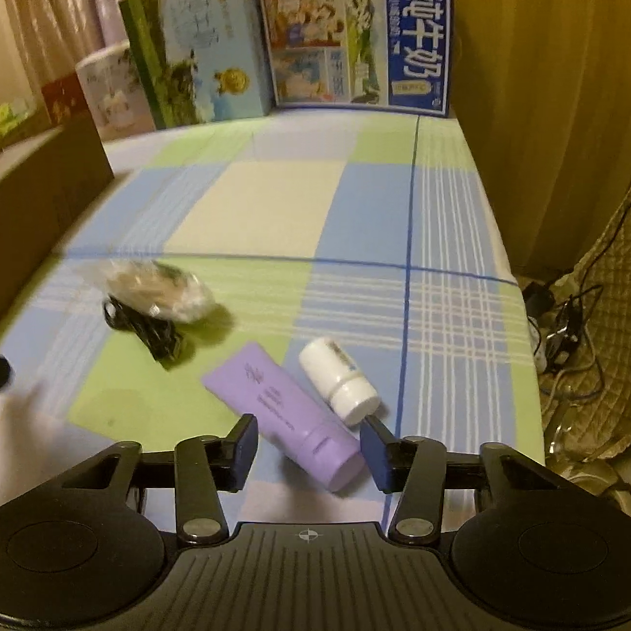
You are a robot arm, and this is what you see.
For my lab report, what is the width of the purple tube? ~3.3 centimeters
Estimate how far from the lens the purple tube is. ~18.4 centimeters
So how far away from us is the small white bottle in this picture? ~18.8 centimeters
